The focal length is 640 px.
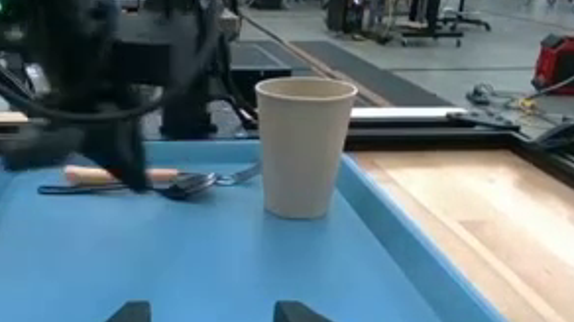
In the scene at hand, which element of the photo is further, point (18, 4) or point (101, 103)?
point (101, 103)

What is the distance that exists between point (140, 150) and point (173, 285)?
4.28 inches

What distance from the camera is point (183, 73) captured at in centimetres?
43.1

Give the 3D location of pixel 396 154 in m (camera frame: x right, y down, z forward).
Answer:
(0.110, -0.006, 0.718)

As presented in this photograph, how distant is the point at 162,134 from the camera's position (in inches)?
27.23

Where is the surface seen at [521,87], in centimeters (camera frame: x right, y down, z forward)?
(123.1, -38.5, 383.7)

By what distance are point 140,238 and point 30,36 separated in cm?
18.0

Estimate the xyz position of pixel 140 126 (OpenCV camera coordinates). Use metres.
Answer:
(-0.109, -0.026, 0.467)

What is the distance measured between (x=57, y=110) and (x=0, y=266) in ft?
0.394

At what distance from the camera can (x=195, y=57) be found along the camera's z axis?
0.438 m

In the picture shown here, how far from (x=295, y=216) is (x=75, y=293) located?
8.03 inches

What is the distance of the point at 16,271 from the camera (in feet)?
1.384

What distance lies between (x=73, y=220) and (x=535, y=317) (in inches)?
13.45

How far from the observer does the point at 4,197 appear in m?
0.541

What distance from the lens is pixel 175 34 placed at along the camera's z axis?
435 mm

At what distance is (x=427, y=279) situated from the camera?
0.437 metres

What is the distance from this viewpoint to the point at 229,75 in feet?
2.392

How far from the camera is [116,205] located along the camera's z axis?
544 millimetres

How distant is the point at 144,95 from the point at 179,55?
5.0cm
